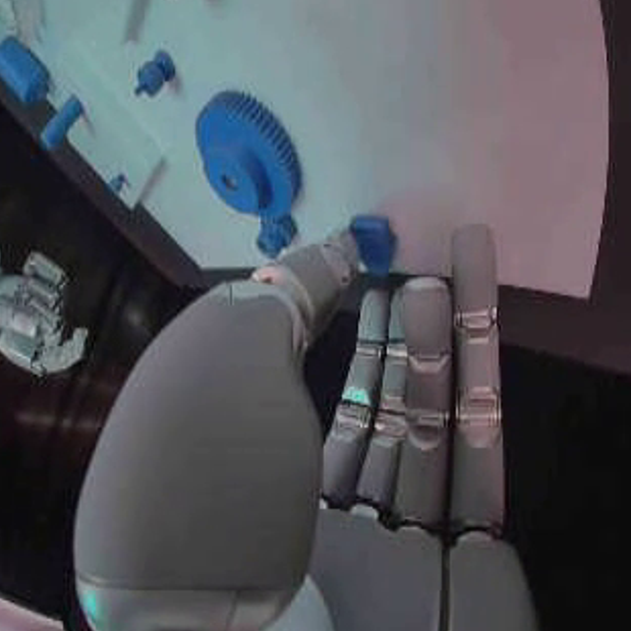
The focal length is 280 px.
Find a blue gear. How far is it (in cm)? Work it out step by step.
Location: (251, 163)
Edge pixels: (218, 97), (278, 217)
Size in the image = √((278 − 218)² + (217 − 97)²) = 134 px
Actual size ≈ 5.9 cm
Depth = focal length × actual size / size in the image = 280 × 5.9 / 134 = 12.3 cm
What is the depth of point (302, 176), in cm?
13.0
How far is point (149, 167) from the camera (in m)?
0.187
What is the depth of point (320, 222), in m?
0.153
